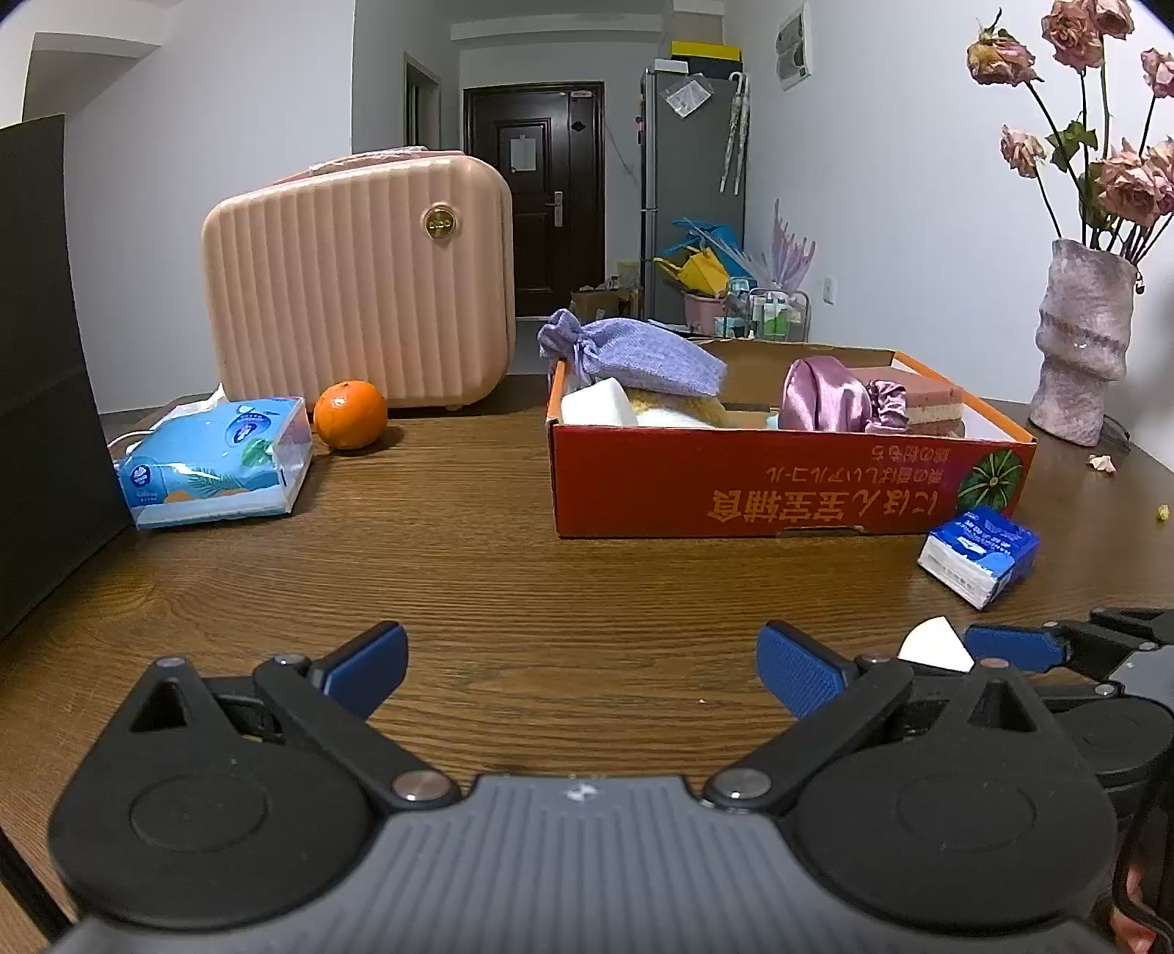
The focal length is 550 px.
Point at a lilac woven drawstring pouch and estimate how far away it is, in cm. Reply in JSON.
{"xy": [633, 352], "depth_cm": 34.6}
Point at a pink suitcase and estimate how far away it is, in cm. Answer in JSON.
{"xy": [373, 266], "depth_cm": 42.3}
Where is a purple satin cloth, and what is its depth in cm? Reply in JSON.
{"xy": [825, 395], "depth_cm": 30.0}
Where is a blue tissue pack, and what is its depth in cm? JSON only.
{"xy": [980, 551], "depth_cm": 24.8}
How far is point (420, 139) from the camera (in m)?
3.206
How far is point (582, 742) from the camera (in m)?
0.195
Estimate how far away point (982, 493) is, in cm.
29.6
